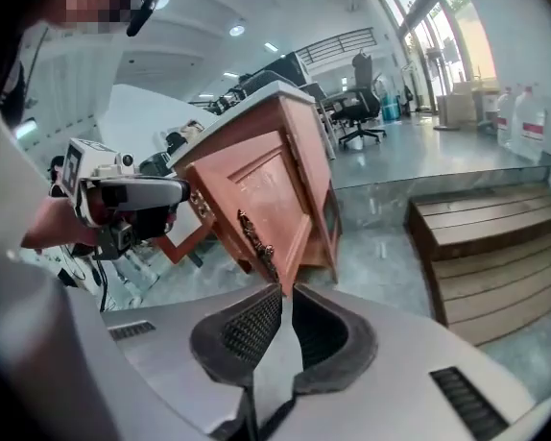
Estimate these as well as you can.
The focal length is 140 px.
Prompt: Let me know whether the point at (211, 250) is farther from the camera than 3000 mm.
Response: No

Prompt: Let me know whether the point at (378, 222) is farther from the camera than 1200 mm.
Response: No

Prompt: Let me know whether the point at (180, 281) is farther from the camera than 550 mm.
Response: Yes

Prompt: Let me know whether the point at (334, 279) is farther from the camera than 900 mm.
Response: No

Prompt: Let me know whether the point at (292, 149) is farther from the camera than 200 mm.
Response: Yes

